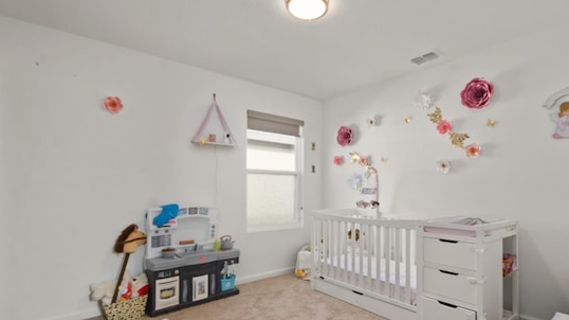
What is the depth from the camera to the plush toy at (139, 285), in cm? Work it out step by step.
Edge pixels: (139, 274), (139, 296)
Actual span parallel to the image plane ≈ 19.2 cm
Span in pixels = 296 - 274 = 22 px
Focal length ≈ 300 px
Depth = focal length · actual span / span in pixels = 300 · 19.2 / 22 = 261.8 cm
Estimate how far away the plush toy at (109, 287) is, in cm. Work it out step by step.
Edge pixels: (88, 290), (131, 278)
Actual span parallel to the image plane ≈ 36.4 cm
Span in pixels = √((131 - 88)² + (290 - 278)²) = 45 px
Depth = focal length · actual span / span in pixels = 300 · 36.4 / 45 = 242.7 cm
